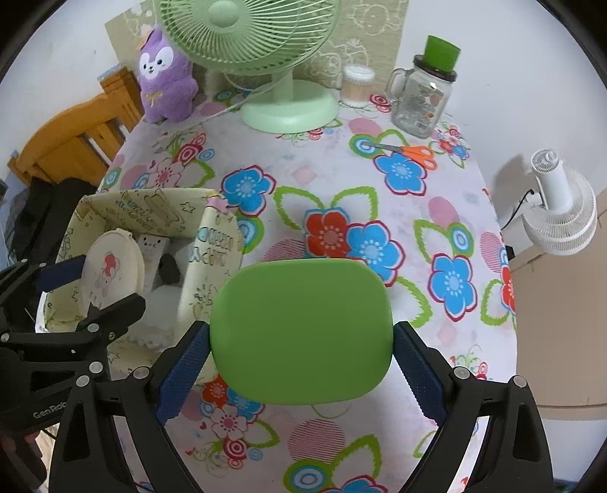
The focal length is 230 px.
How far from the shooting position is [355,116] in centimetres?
34.9

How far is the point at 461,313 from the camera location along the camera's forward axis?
22.9 cm

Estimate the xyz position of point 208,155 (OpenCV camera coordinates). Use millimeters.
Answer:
(-144, -161, 315)

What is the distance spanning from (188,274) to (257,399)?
0.310ft

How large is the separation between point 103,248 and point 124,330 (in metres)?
0.08

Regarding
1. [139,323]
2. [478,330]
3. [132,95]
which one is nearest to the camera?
[139,323]

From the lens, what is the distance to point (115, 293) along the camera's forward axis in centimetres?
12.4

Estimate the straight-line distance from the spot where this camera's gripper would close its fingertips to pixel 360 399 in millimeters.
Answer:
139

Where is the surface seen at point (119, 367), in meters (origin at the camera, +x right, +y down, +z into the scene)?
(-0.133, 0.079, 0.119)

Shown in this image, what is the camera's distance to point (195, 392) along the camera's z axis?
201mm

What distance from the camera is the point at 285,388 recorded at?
100 mm

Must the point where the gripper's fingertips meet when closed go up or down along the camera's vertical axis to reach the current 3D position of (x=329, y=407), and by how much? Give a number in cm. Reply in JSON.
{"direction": "down", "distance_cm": 11.1}

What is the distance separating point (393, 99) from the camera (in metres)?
0.32

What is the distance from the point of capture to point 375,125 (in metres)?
0.34

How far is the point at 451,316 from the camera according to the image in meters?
0.23

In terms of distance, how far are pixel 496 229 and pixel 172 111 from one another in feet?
2.00

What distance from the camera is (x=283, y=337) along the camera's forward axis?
0.10 m

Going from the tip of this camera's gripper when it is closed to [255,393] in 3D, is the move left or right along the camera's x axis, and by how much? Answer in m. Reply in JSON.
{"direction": "left", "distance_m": 0.023}

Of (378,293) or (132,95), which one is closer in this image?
(378,293)

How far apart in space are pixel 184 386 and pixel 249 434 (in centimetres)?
16.8

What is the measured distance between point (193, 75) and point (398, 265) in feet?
1.75

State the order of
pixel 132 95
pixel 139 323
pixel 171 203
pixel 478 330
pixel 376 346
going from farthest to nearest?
1. pixel 132 95
2. pixel 478 330
3. pixel 171 203
4. pixel 139 323
5. pixel 376 346

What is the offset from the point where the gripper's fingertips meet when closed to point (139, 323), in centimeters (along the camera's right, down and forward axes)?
(-12.8, 1.3, 1.6)

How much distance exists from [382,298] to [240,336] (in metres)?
0.07

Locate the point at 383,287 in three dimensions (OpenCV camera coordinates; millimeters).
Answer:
(41, 14, 112)

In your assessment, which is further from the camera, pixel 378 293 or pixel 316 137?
pixel 316 137

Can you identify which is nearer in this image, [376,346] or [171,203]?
[376,346]
